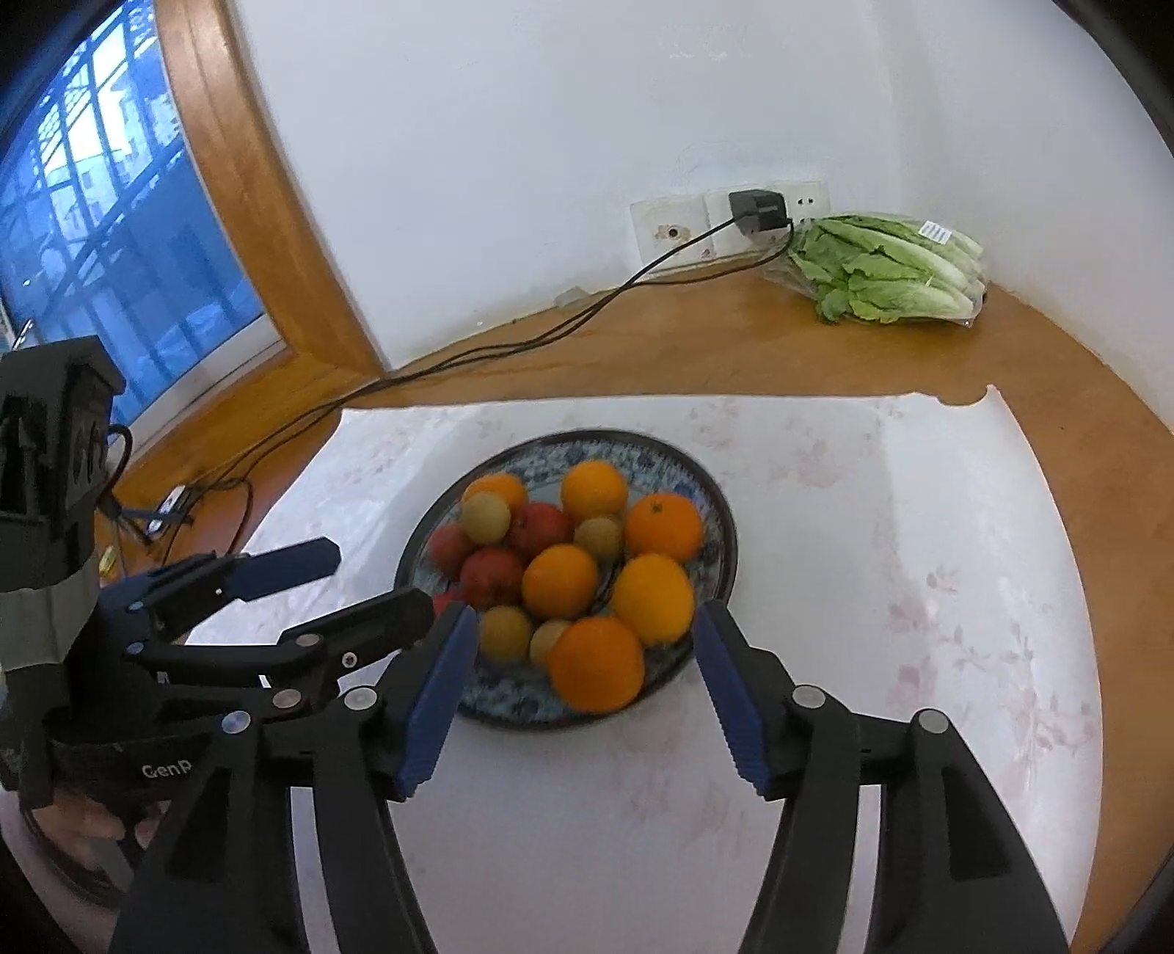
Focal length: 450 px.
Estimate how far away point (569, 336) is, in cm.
43.4
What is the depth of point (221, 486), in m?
0.456
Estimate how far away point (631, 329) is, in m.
0.411
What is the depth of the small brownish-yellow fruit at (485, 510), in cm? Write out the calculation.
True span ≈ 2.6 cm
Edges: (485, 492), (485, 544)
Span in the image = 544 - 492 = 52 px
Depth = focal length · true span / span in the image = 450 · 2.6 / 52 = 22.5 cm
